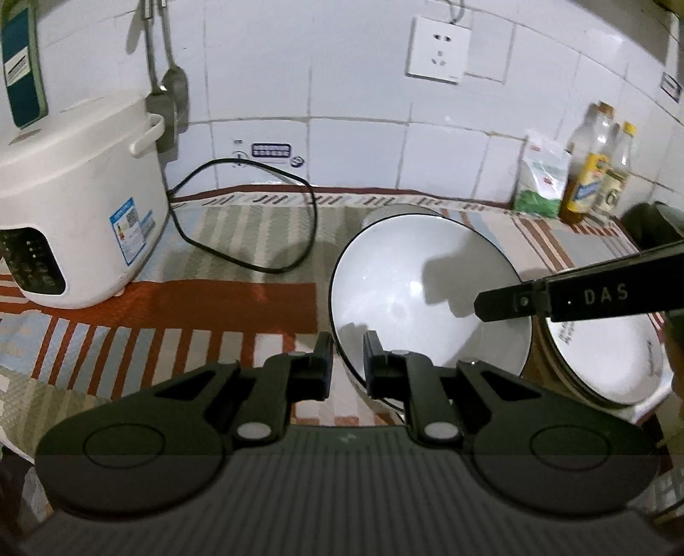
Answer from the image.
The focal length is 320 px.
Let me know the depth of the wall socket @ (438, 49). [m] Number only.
0.365
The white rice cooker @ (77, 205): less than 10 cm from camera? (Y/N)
N
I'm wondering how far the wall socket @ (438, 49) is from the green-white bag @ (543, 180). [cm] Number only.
30.5
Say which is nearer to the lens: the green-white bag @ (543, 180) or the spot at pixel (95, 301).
spot at pixel (95, 301)
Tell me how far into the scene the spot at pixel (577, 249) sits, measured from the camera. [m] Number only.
0.466
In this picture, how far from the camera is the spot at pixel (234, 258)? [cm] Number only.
37.2
